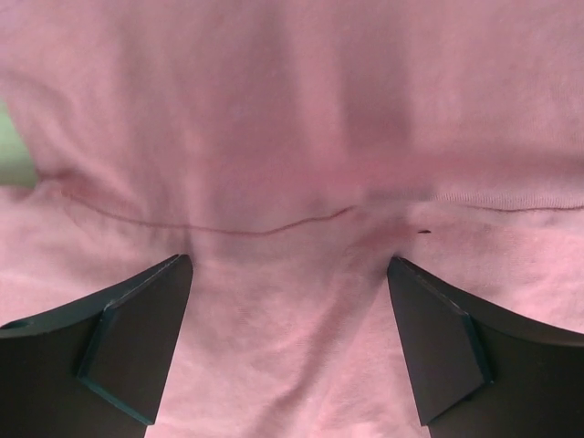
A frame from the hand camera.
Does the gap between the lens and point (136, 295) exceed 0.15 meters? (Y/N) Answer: N
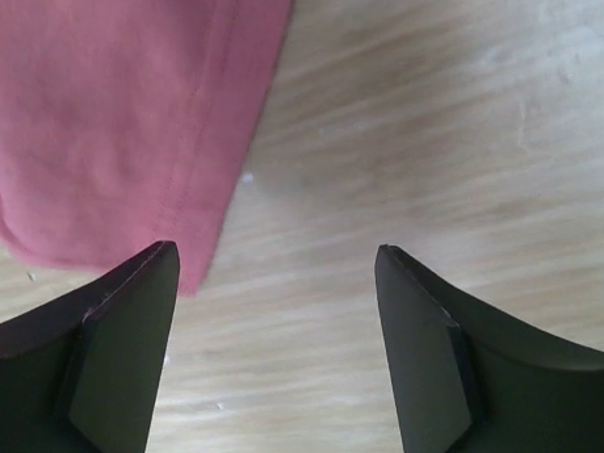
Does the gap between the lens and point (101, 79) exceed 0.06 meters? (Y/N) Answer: Y
